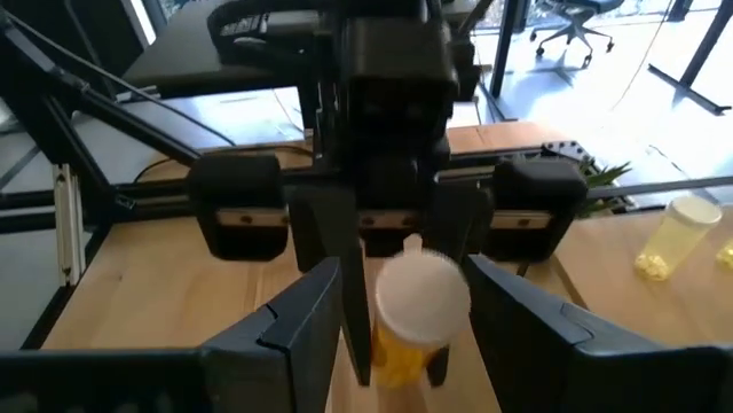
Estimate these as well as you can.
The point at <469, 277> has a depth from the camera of 0.10 meters.
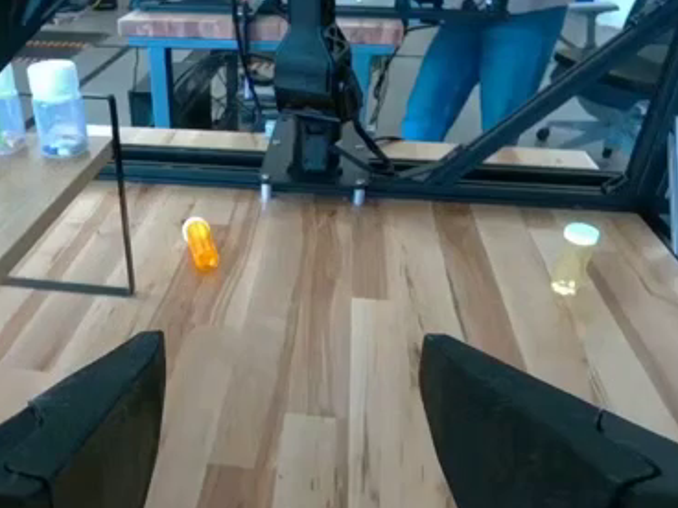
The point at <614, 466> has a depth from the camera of 0.07 meters.
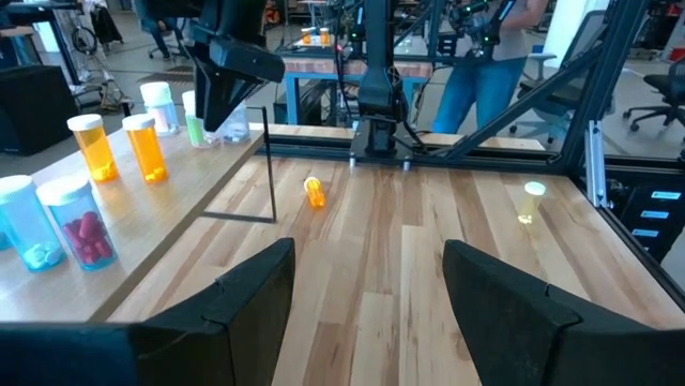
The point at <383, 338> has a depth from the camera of 0.36 meters.
